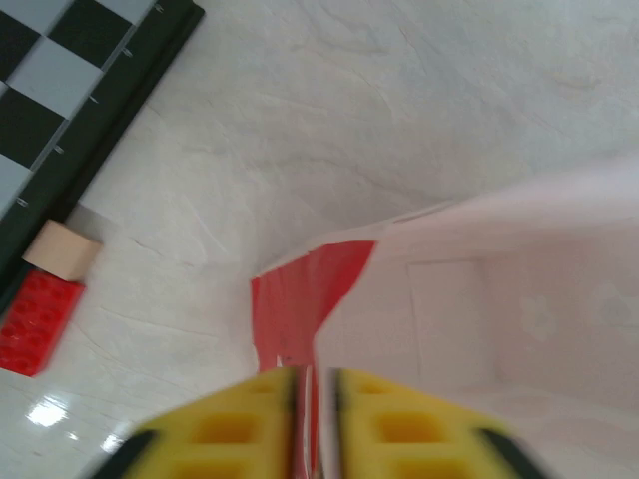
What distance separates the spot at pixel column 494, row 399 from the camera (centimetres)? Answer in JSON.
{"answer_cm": 34.8}
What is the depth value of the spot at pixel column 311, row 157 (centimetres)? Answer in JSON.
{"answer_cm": 32.9}
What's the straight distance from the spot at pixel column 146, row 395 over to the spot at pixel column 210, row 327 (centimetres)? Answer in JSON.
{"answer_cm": 6.5}
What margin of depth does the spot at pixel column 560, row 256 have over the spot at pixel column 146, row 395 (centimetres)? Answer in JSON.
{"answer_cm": 9.5}
